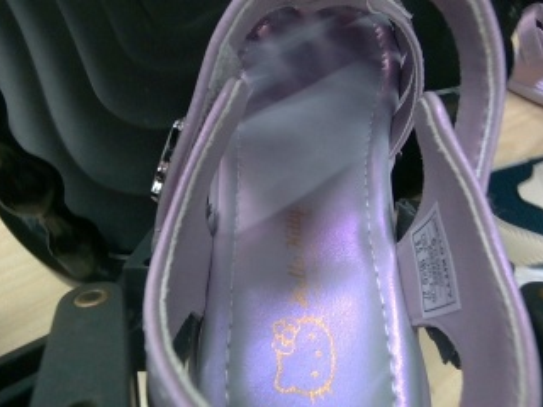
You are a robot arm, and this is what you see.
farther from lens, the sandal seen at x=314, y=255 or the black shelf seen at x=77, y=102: the black shelf
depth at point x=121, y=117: 0.154 meters
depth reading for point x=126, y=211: 0.149 meters
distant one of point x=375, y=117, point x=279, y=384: point x=375, y=117
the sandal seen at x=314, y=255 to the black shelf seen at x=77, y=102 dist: 0.125 meters
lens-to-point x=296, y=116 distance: 0.108 meters
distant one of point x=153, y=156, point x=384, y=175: point x=153, y=156
